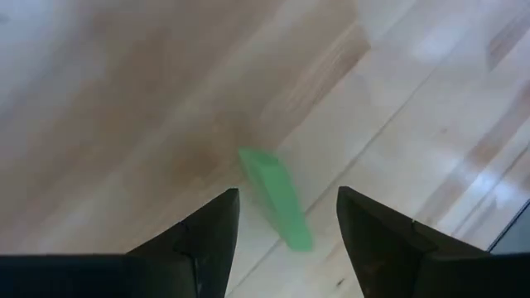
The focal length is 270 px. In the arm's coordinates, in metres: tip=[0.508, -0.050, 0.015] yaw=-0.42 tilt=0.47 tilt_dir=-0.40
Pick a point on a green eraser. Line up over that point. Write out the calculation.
Green eraser: at (266, 170)
Where the gripper would land: (265, 177)
Error right in the image ~ 0.000 m
Error up in the image ~ 0.003 m
Image right, in the arm's axes = (cos(yaw), sin(yaw)) = (cos(-0.42), sin(-0.42)) = (0.913, -0.408)
Image up, in the arm's axes = (-sin(yaw), cos(yaw)) = (0.408, 0.913)
Move = error right * image right + error up * image up = 0.000 * (0.913, -0.408) + 0.003 * (0.408, 0.913) = (0.001, 0.003) m
Goal = tip + move = (0.508, -0.050) + (0.001, 0.003) = (0.509, -0.047) m
Distance to move = sqrt(0.001**2 + 0.003**2) = 0.003 m
Already lined up (within 0.02 m)? 0.003 < 0.02, so yes
